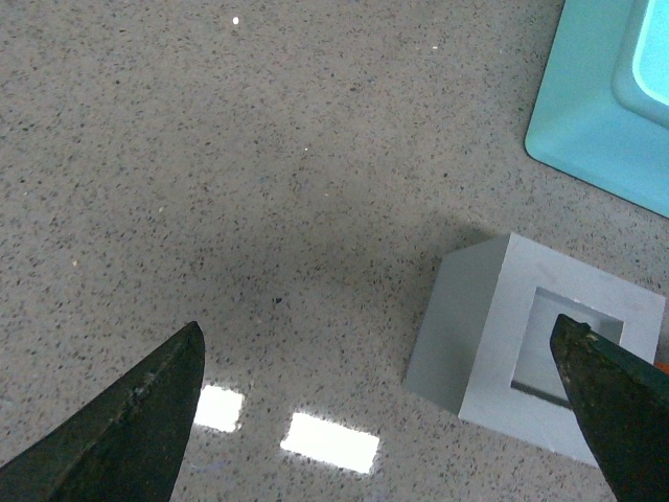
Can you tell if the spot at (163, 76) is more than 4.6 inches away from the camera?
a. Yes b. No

a

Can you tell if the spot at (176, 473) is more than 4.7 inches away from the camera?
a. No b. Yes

a

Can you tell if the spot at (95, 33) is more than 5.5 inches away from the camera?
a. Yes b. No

a

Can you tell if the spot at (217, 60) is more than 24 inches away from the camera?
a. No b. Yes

a

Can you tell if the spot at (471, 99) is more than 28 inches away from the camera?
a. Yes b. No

b

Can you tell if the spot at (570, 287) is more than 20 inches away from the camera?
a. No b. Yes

a

